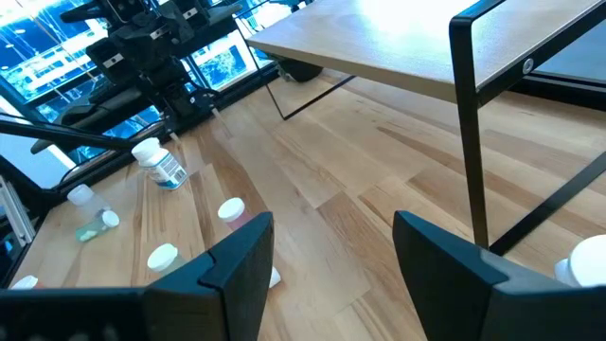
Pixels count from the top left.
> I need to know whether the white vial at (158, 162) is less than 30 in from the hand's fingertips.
Yep.
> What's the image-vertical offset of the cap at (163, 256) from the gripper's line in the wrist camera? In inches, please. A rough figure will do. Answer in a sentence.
Aligning the fingers with the cap at (163, 256), as seen in the wrist camera, takes a vertical move of 5 in down.
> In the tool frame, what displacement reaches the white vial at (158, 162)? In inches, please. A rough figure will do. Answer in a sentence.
The TCP reaches the white vial at (158, 162) after a tool-frame translation of 10 in to the left, 4 in down and 14 in forward.
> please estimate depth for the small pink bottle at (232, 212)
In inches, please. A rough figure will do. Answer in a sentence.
The distance between the lens and the small pink bottle at (232, 212) is 12 in.
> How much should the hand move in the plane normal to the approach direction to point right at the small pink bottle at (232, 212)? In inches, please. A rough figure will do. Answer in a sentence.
In the end effector's frame, pointing the fingers straight at the small pink bottle at (232, 212) calls for a shift of 3 in to the left and 3 in down.
